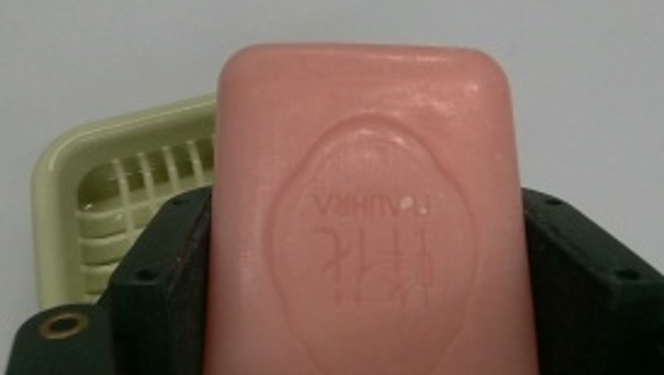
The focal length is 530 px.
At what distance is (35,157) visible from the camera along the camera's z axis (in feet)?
0.66

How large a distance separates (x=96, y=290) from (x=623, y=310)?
14.6cm

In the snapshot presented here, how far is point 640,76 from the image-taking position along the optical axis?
22.9cm

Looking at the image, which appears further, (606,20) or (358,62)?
(606,20)

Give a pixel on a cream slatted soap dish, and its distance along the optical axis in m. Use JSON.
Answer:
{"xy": [105, 181], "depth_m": 0.180}

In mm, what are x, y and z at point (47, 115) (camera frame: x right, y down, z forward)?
(-116, -29, 209)

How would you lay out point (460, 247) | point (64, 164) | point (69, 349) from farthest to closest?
point (64, 164) > point (460, 247) > point (69, 349)

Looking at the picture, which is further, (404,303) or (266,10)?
(266,10)

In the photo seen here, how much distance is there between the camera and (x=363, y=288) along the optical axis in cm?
7.9

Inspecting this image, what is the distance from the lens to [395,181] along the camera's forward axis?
8.2cm

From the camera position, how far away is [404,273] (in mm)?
79

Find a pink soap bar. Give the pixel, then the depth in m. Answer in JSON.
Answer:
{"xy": [373, 269], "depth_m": 0.079}

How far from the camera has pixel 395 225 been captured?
0.08m

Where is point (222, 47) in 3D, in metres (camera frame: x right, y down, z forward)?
(-0.048, -0.061, 0.227)

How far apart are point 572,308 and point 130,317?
0.06 meters

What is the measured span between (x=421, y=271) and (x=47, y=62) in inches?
8.13

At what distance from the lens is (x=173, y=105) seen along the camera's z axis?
0.18 meters

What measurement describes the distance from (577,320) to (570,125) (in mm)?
160

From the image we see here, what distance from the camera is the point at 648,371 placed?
0.07m
